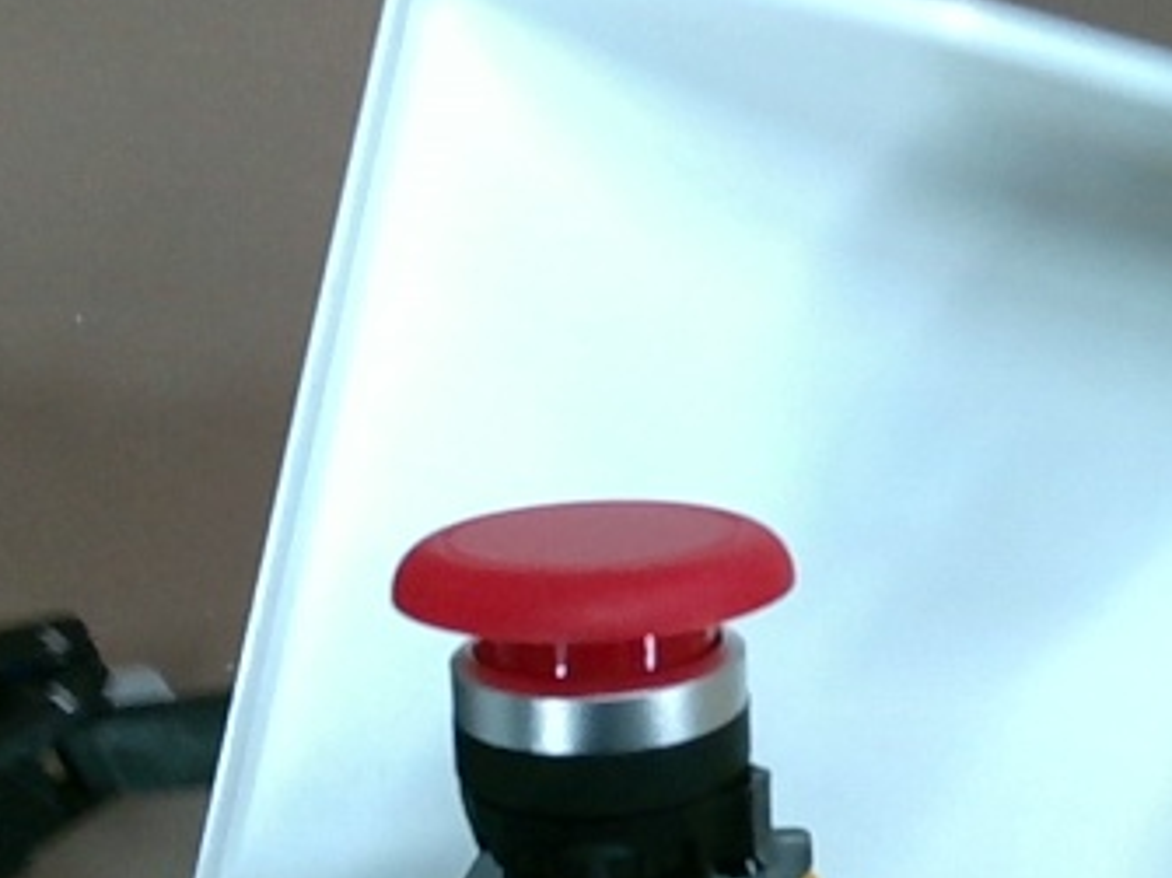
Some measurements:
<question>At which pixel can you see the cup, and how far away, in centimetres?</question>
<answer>I don't see the cup anywhere in the frame.</answer>
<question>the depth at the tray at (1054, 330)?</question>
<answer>The tray at (1054, 330) lies at roughly 23.3 cm from the camera.</answer>
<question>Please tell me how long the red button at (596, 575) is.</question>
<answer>The span of the red button at (596, 575) along its longest direction is 3.7 cm.</answer>
